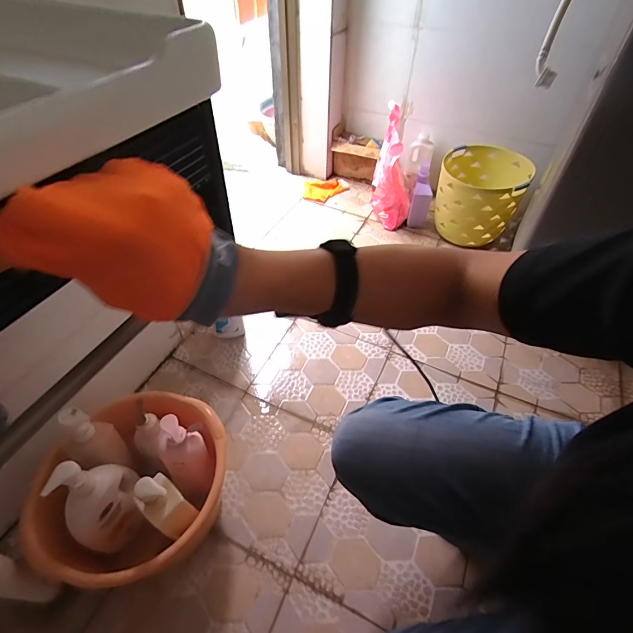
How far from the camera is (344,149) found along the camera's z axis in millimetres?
1640

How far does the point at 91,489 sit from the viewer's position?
63.0 cm

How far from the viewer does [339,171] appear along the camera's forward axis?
175.2 centimetres

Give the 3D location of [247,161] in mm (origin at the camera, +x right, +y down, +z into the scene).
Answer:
(-367, -827, 2024)

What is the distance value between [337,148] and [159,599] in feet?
5.292

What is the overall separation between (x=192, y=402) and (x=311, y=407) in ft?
1.068

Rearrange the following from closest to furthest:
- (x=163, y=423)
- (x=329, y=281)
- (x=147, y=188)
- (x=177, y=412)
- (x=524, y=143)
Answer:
(x=147, y=188) < (x=329, y=281) < (x=163, y=423) < (x=177, y=412) < (x=524, y=143)

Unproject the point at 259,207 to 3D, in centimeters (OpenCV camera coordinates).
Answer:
(-29.6, -56.1, 196.6)

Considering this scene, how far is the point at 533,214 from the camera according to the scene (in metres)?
1.276

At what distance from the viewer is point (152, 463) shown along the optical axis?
0.783 m

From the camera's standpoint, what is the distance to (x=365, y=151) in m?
1.614

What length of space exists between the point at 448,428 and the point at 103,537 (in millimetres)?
621

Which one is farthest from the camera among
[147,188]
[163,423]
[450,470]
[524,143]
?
[524,143]

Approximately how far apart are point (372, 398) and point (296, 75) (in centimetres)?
129.1

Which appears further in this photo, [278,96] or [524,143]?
[278,96]

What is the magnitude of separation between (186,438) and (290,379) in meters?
0.414

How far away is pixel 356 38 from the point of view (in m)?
1.409

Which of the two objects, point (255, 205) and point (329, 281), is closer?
point (329, 281)

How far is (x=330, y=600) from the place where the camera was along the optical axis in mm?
726

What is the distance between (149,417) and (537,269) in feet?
2.419

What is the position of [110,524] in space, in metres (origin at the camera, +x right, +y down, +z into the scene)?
(-0.362, 0.366, 0.668)

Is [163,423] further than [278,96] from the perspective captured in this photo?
No

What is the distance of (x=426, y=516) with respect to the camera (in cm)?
52.2
